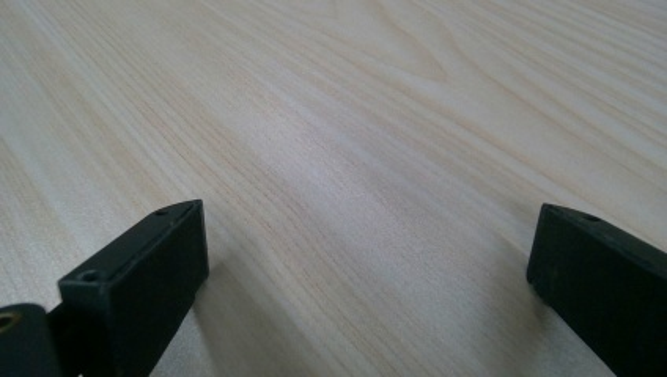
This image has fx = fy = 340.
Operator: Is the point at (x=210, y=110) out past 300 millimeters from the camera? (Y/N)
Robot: N
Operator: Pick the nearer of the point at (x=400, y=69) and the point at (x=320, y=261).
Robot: the point at (x=320, y=261)
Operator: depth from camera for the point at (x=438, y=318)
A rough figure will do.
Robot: ~92 millimeters
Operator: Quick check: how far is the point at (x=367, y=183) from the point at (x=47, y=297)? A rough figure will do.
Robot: ~97 millimeters
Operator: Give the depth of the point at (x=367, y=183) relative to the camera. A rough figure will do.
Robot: ~111 millimeters
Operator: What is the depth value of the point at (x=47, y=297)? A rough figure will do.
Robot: ~94 millimeters
